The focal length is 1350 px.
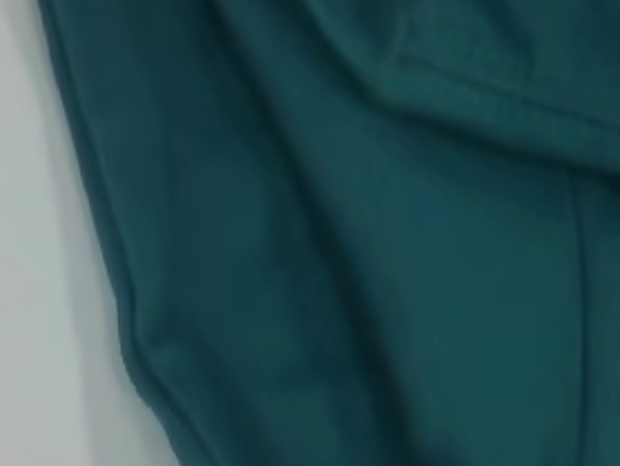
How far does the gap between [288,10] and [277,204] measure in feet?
0.111

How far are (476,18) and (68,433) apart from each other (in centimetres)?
9.8

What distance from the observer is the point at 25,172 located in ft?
0.717

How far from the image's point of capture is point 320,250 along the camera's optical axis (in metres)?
0.219

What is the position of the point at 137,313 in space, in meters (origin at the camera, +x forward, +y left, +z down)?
(0.209, 0.026, 0.012)

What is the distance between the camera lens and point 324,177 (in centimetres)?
22.1

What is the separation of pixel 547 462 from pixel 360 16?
0.081 m

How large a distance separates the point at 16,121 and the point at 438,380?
0.255ft

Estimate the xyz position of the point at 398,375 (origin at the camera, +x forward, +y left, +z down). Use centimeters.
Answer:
(21.0, -1.4, 2.2)

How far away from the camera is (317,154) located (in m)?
0.223

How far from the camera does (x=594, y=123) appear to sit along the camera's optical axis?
235 millimetres

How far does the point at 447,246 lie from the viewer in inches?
8.69

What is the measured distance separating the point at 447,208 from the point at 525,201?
0.015 meters

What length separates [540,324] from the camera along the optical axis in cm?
21.9

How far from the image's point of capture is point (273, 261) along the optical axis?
0.714 feet

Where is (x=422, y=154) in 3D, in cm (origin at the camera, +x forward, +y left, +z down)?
(22.7, -1.9, -1.3)

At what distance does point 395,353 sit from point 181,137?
5.0cm

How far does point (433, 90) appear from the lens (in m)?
0.229
